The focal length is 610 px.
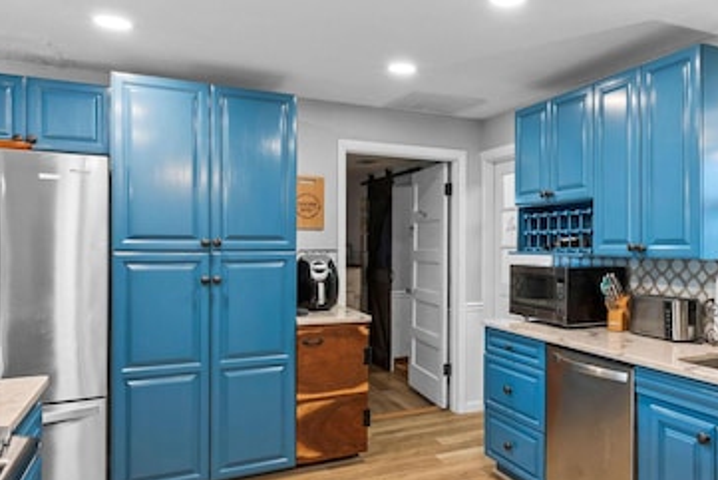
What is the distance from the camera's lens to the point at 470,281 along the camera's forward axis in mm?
4833

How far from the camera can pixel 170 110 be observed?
3535mm

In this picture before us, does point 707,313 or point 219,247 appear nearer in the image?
point 707,313

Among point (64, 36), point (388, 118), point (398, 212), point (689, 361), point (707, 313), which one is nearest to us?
point (689, 361)

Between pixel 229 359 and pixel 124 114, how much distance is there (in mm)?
1427

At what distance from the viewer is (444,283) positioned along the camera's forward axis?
4.95m

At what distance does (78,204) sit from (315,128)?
1.71 meters

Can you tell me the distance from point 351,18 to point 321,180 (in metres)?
1.67

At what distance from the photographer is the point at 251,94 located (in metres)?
3.67

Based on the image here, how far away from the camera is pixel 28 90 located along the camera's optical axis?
3579mm

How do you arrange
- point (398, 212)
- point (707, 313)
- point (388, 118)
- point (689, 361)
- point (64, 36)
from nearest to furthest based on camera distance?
point (689, 361), point (707, 313), point (64, 36), point (388, 118), point (398, 212)

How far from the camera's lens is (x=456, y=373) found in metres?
4.87

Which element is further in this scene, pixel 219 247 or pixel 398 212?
pixel 398 212

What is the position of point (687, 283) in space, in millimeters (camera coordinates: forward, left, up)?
(2922, -1710, -229)

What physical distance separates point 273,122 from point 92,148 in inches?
38.3

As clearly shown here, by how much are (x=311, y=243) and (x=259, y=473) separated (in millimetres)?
1524

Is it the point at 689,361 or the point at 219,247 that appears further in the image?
the point at 219,247

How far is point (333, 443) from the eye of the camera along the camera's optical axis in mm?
3778

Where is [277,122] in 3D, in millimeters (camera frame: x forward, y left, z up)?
(3721, 452, 688)

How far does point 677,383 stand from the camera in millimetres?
2185

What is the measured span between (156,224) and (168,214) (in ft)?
0.26

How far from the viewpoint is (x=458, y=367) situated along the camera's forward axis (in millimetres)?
4847

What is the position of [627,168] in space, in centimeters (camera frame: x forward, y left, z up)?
(289, -136, 36)
